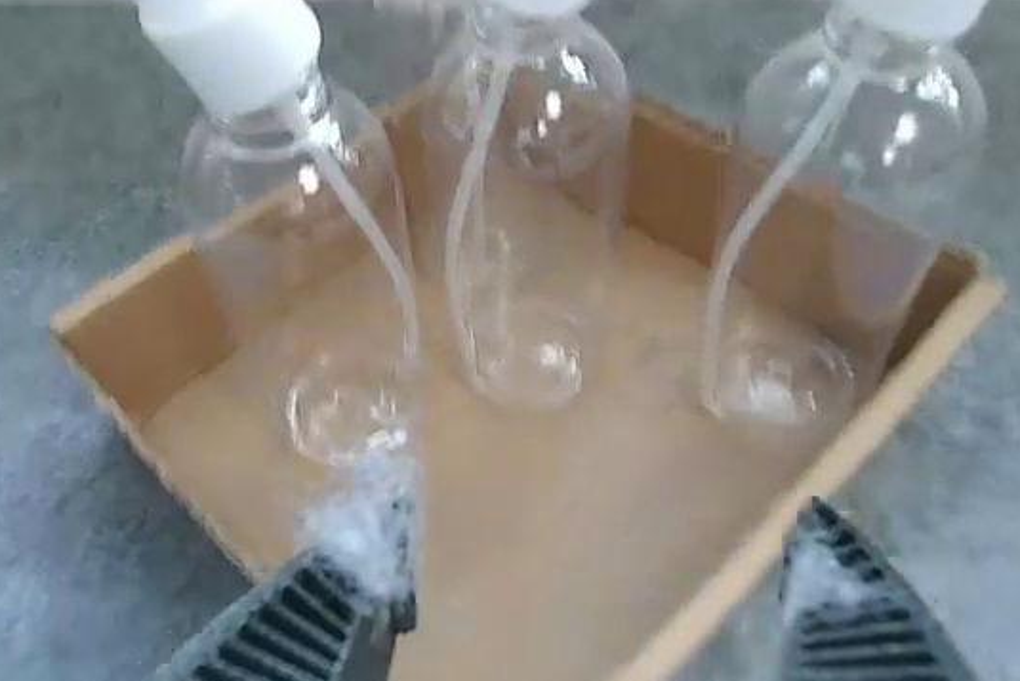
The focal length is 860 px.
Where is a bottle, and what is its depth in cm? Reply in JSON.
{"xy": [862, 117], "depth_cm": 14.4}
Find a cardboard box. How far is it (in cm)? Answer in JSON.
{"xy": [601, 531], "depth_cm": 19.8}
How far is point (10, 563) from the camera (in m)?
0.210
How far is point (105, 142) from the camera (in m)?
0.308
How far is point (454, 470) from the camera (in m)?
0.212
